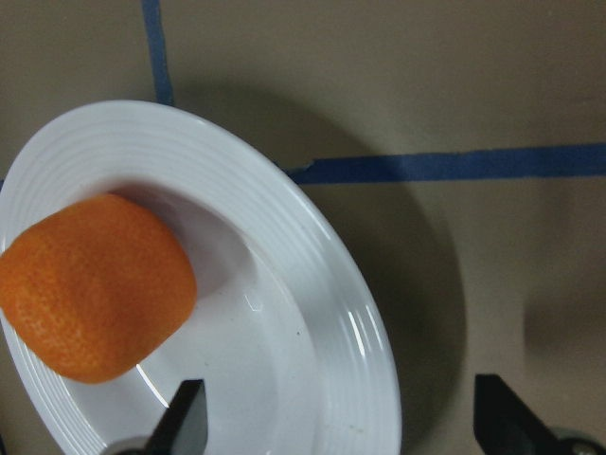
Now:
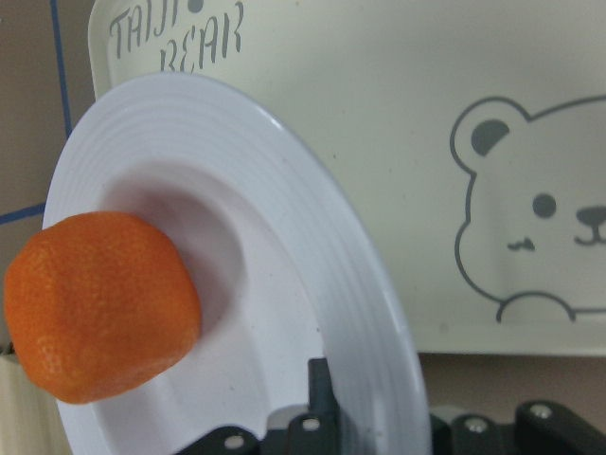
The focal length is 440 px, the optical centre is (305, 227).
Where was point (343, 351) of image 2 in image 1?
moved
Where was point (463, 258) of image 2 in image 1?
out of view
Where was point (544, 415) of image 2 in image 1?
on the gripper
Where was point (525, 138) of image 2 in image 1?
out of view
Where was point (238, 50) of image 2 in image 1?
out of view
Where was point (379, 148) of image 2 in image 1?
out of view
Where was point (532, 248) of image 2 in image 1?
out of view
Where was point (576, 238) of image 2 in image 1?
out of view
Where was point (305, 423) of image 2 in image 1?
on the gripper
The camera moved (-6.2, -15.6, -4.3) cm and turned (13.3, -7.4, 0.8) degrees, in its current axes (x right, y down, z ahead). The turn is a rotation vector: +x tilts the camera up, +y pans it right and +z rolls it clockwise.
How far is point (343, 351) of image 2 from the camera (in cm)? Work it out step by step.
Same point in image 1: it moved, so can't triangulate
Estimated depth ~ 12.1 cm
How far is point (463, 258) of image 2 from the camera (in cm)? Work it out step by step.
Same point in image 1: out of view, so can't triangulate
Estimated depth ~ 20.9 cm
